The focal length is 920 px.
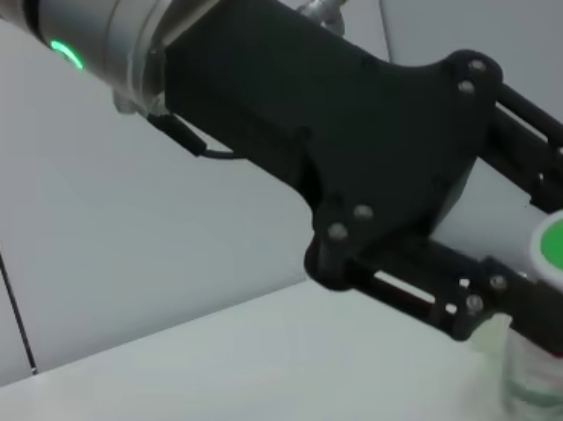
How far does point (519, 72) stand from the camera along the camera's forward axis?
754 mm

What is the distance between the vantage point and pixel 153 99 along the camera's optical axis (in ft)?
0.99

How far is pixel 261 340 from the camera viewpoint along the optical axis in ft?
2.51

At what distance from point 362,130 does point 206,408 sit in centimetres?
40.5

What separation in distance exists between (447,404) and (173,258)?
1.206 ft

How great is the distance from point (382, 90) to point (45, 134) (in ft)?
1.84

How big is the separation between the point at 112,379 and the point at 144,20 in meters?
0.51

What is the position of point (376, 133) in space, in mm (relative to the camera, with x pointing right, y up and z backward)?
(29, 24, -286)

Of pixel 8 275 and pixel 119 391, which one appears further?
pixel 8 275

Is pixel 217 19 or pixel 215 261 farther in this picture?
pixel 215 261

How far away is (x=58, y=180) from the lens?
0.81 m

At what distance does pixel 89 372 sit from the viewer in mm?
779

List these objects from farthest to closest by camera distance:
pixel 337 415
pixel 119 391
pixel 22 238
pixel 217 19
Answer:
pixel 22 238 → pixel 119 391 → pixel 337 415 → pixel 217 19

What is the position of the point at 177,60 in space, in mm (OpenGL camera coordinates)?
(-33, 47, -293)

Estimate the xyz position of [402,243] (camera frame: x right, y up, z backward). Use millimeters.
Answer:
(37, -10, -281)

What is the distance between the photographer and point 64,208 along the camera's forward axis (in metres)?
0.82

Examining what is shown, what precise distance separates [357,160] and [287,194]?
62.4 centimetres

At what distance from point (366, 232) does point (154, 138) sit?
1.933 ft

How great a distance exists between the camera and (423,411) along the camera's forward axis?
56.7 cm

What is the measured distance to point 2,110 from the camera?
78.4 centimetres

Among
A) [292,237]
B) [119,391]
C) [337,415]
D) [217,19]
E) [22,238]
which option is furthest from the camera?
[292,237]

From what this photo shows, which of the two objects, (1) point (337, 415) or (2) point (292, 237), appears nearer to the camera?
(1) point (337, 415)

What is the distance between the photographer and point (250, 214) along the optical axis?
89.1 cm
